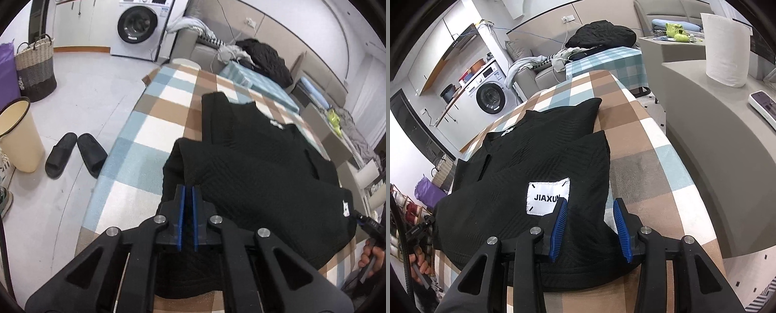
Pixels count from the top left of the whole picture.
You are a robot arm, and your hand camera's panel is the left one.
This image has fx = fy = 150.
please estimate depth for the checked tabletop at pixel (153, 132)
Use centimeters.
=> 25.8 cm
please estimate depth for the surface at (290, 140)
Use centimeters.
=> 39.9 cm
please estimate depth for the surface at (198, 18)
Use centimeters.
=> 142.1 cm
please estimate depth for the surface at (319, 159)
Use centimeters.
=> 39.7 cm
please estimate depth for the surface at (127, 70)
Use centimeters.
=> 142.1 cm
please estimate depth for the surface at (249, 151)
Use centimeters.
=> 27.3 cm
